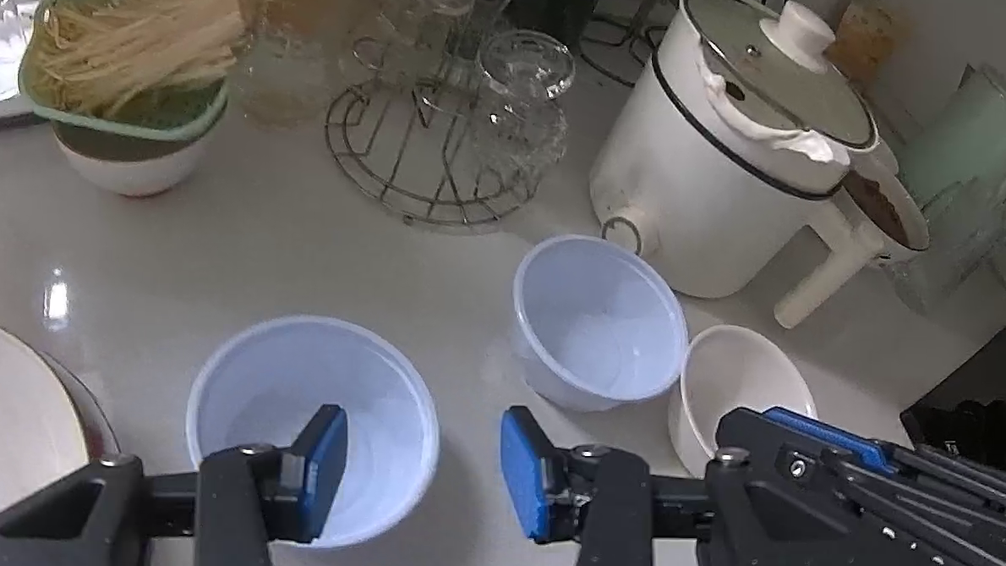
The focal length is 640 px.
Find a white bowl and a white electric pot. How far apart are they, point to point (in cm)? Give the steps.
White bowl: pixel (268, 377), depth ≈ 33.1 cm
White electric pot: pixel (738, 129), depth ≈ 35.3 cm
Difference in the image plane ≈ 31.4 cm
Depth difference = 35.3 − 33.1 = 2.2 cm
Straight-line distance = √(difference in the image plane² + depth difference²) = √(31.4² + 2.2²) = 31.5 cm
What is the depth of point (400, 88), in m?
0.52
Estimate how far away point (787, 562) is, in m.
0.06
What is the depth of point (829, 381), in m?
0.46
